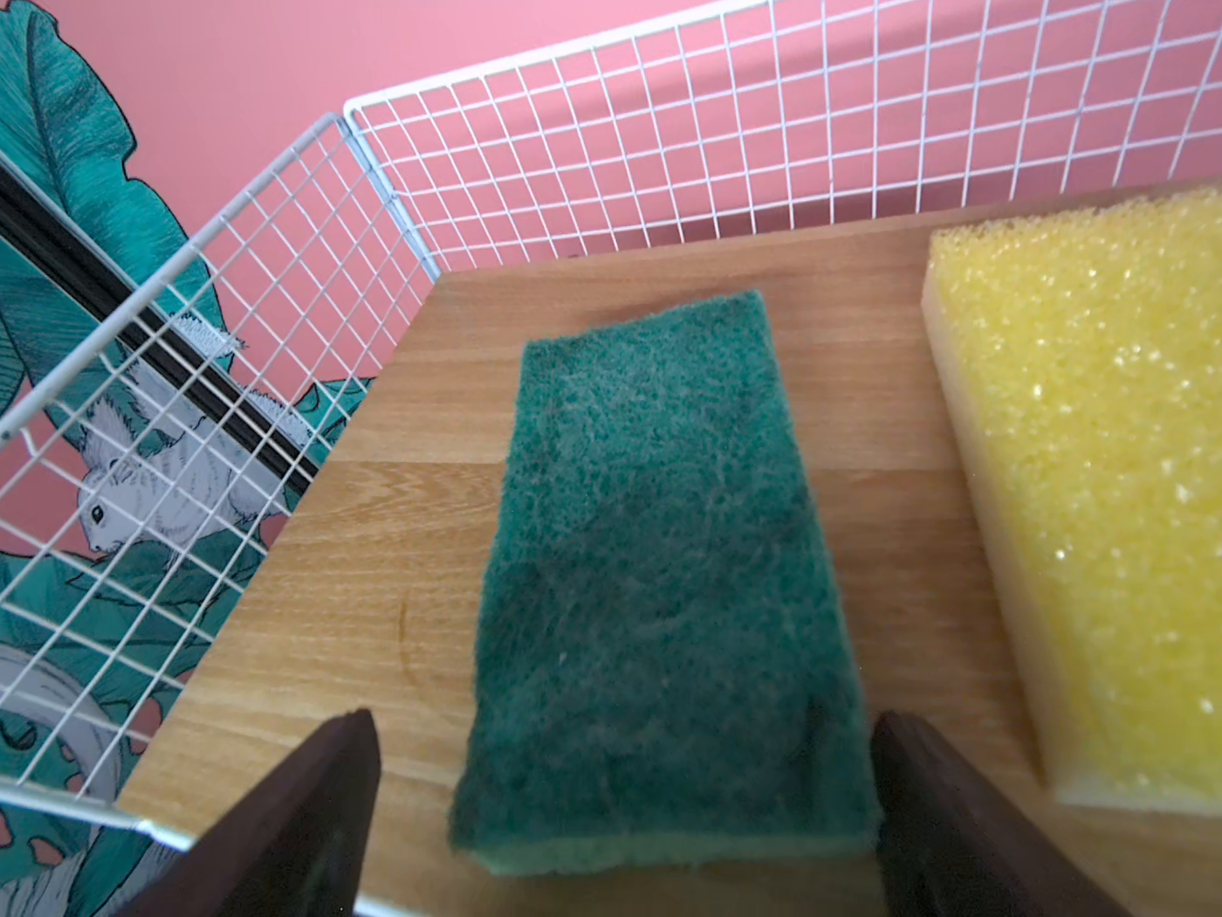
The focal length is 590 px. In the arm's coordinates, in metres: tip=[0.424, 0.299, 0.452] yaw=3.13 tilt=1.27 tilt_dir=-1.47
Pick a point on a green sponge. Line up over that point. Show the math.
Green sponge: pixel (668, 722)
Going straight down, the gripper lands at: (620, 743)
Offset right in the image ≈ 0.008 m
Offset up in the image ≈ 0.002 m
Image right, in the arm's axes = (cos(yaw), sin(yaw)) = (cos(3.13), sin(3.13)) = (-1.000, 0.012)
Image up, in the arm's axes = (-sin(yaw), cos(yaw)) = (-0.012, -1.000)
Move = offset right * image right + offset up * image up = 0.008 * (-1.000, 0.012) + 0.002 * (-0.012, -1.000) = (-0.008, -0.002) m
New position = tip + move = (0.424, 0.299) + (-0.008, -0.002) = (0.416, 0.297) m
Distance to move = sqrt((-0.008)^2 + (-0.002)^2) = 0.008 m
Lined up to begin with (within 0.02 m)? 0.008 < 0.02, so yes
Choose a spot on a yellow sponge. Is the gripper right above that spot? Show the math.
Yellow sponge: pixel (1204, 395)
Going straight down, the gripper lands at: (620, 743)
Offset right in the image ≈ 0.106 m
Offset up in the image ≈ 0.041 m
Image right, in the arm's axes = (cos(yaw), sin(yaw)) = (cos(3.13), sin(3.13)) = (-1.000, 0.012)
Image up, in the arm's axes = (-sin(yaw), cos(yaw)) = (-0.012, -1.000)
Move = offset right * image right + offset up * image up = 0.106 * (-1.000, 0.012) + 0.041 * (-0.012, -1.000) = (-0.106, -0.040) m
New position = tip + move = (0.424, 0.299) + (-0.106, -0.040) = (0.318, 0.259) m
Distance to move = sqrt((-0.106)^2 + (-0.040)^2) = 0.113 m
Lined up (within 0.02 m)? 0.113 >= 0.02, so no
